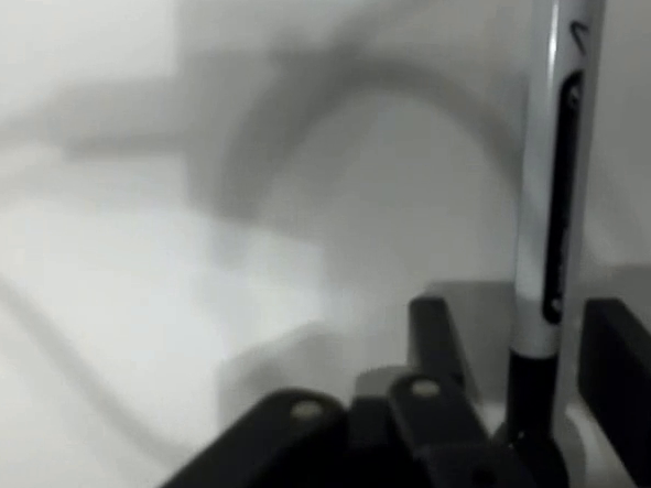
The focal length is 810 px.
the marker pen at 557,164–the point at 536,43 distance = 23 mm
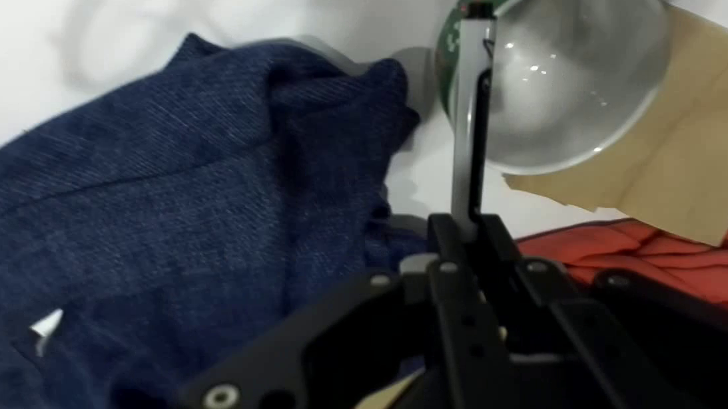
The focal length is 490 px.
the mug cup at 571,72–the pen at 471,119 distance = 191 mm
